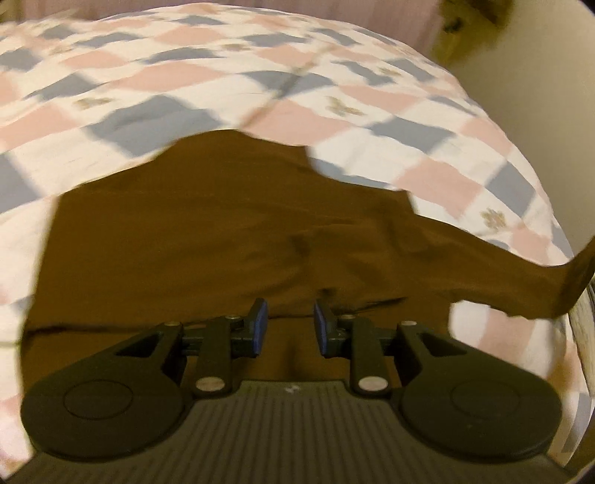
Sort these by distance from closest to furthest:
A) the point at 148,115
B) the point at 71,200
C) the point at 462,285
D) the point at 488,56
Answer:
the point at 71,200, the point at 462,285, the point at 148,115, the point at 488,56

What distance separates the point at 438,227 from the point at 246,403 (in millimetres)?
355

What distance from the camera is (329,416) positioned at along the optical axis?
0.05 meters

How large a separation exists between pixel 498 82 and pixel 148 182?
2040 millimetres

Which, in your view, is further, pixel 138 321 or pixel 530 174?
pixel 530 174

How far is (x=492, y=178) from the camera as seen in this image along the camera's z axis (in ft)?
1.50

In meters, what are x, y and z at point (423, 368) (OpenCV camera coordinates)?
(0.035, 0.035, 0.064)

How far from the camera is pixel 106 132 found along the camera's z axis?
30.6 cm

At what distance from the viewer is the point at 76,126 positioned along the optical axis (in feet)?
0.97

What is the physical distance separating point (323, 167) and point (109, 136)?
0.30 m

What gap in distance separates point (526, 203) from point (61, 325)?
806 mm

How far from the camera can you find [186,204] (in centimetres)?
26.1

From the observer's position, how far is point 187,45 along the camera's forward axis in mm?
497

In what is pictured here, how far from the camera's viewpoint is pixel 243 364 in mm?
200

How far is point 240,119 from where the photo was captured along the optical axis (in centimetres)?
36.6

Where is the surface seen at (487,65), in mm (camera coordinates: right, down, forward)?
(1301, -1169, 1265)

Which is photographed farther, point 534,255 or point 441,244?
point 534,255

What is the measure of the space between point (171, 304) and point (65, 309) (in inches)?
4.12

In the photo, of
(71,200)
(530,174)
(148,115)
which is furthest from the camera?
(530,174)

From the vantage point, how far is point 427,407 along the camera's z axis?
4.9 centimetres

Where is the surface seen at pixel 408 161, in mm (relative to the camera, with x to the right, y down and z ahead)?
(187, -128, 420)

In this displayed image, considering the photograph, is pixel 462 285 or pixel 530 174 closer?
pixel 462 285

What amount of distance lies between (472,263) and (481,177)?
9.42 inches
